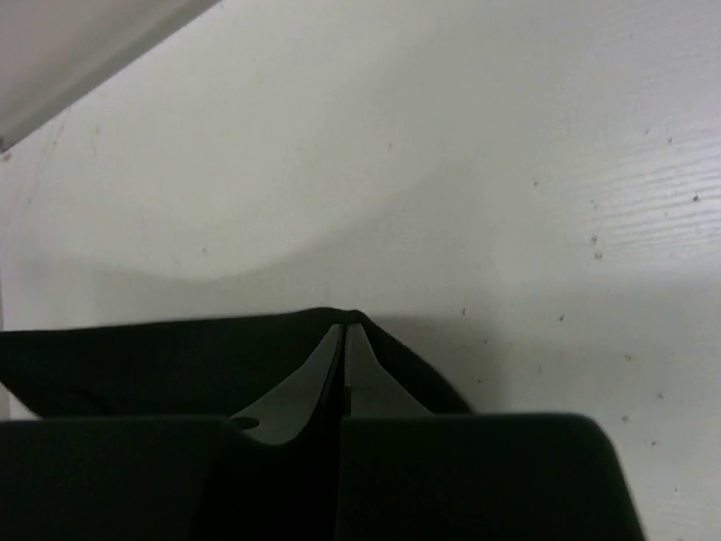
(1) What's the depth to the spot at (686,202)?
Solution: 20.3 cm.
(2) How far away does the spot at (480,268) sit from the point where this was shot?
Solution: 25.7 cm.
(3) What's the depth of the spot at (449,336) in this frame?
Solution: 26.9 cm.
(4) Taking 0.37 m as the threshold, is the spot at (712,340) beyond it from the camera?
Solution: No.
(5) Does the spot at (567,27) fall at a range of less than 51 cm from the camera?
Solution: Yes.
